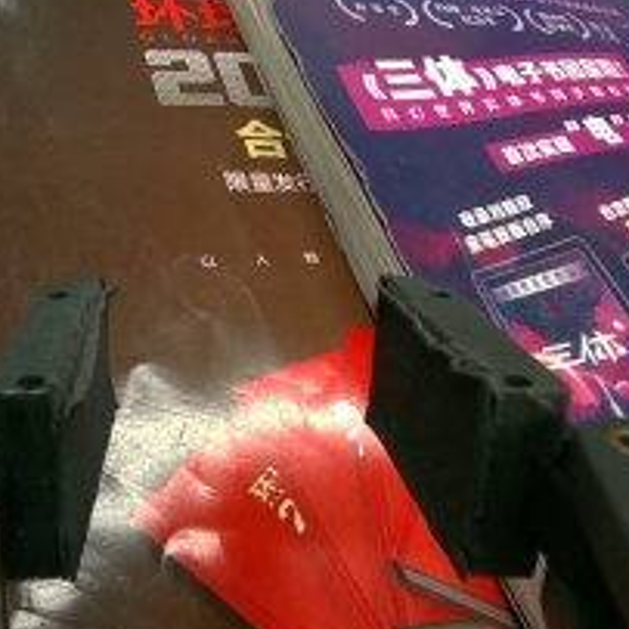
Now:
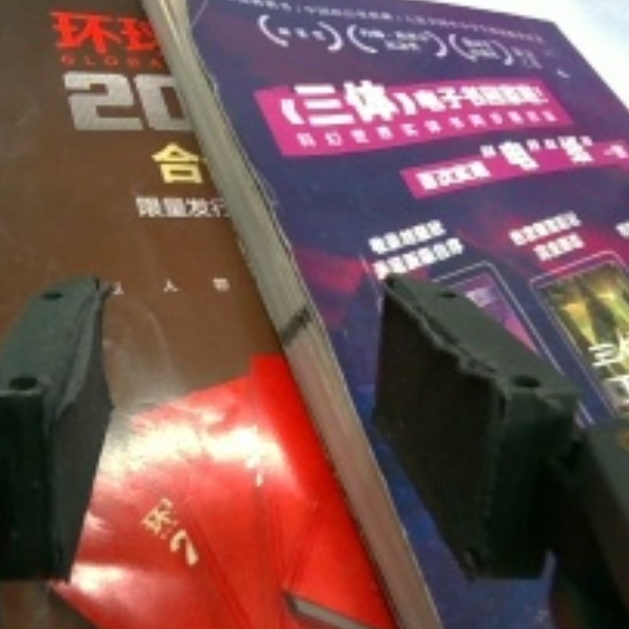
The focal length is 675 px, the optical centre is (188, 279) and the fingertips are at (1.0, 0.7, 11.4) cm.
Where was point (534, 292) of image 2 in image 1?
[627, 267]
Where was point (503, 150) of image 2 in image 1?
[587, 124]
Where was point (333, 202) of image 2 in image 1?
[421, 177]
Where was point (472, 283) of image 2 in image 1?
[563, 258]
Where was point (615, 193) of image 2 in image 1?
out of view
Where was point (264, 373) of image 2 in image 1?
[360, 345]
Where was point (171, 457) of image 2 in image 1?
[274, 426]
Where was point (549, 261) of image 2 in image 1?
out of view
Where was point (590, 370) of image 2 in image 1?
out of view
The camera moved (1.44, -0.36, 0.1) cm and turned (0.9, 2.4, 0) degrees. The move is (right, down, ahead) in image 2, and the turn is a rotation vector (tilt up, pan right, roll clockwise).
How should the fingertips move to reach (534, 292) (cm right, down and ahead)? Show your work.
In image 1: (627, 267)
Lens distortion: small
Without the rotation = (627, 267) rotated by (-0.9, -2.4, 0) degrees = (588, 278)
Shift in x = 588 - 534 = 54 px
Pixels from centre = 588 - 188 = 400 px
Depth = (focal length · move right - pixels from centre · move ahead) / shift = (675 · 1.44 - 400 · 0.1) / 54 = (972 - 40) / 54 = 932 / 54 = 17.3 cm
Right of the camera = (x - centre x) · depth / focal length = (534 - 188) · 17.3 / 675 = 8.9 cm
Down from the camera = (y - centre y) · depth / focal length = (292 - 279) · 17.3 / 675 = 0.3 cm
From the fingertips = (right, down, depth) - fingertips = (8.9, 0.3, 17.3) - (1.0, 0.7, 11.4) = (7.9, -0.4, 5.9) cm
Between the fingers? no
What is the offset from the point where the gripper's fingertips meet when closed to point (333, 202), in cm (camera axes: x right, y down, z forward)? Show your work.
In image 1: (421, 177)
Lens distortion: small
Without the rotation = (421, 177) rotated by (-0.9, -2.4, 0) degrees = (389, 189)
Shift in x = 389 - 333 = 56 px
Pixels from centre = 389 - 188 = 201 px
Depth = (focal length · move right - pixels from centre · move ahead) / shift = (675 · 1.44 - 201 · 0.1) / 56 = (972 - 20.1) / 56 = 951.9 / 56 = 17.0 cm
Right of the camera = (x - centre x) · depth / focal length = (333 - 188) · 17.0 / 675 = 3.7 cm
Down from the camera = (y - centre y) · depth / focal length = (202 - 279) · 17.0 / 675 = -1.9 cm
From the fingertips = (right, down, depth) - fingertips = (3.7, -1.9, 17.0) - (1.0, 0.7, 11.4) = (2.7, -2.6, 5.6) cm
Between the fingers? no
